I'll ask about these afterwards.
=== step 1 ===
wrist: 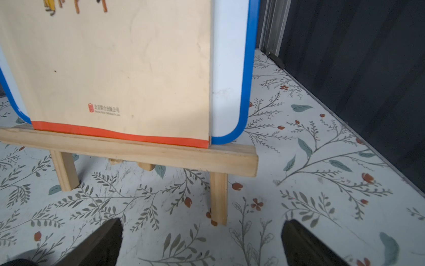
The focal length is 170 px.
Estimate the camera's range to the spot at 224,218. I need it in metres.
0.171 metres
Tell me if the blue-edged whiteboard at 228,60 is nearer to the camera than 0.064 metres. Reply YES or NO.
NO
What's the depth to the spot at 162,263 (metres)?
0.157 metres
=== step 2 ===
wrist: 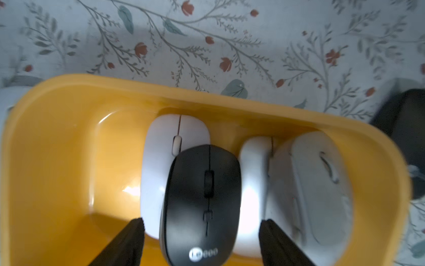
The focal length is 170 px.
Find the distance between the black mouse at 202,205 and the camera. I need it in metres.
0.114 metres
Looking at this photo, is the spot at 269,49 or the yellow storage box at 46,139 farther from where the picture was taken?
the spot at 269,49
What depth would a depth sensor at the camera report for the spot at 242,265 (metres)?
0.180 metres
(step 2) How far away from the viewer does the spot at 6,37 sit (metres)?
0.142 metres
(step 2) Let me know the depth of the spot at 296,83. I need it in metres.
0.164 metres
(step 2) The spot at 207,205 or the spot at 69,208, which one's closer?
the spot at 207,205
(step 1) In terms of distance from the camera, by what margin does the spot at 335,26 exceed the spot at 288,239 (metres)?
0.203 metres
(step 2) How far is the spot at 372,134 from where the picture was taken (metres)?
0.104 metres
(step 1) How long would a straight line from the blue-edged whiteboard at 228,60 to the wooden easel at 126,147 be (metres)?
0.098 metres
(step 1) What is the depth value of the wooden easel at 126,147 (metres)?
0.132 metres
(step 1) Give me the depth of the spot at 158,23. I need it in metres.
0.100 metres
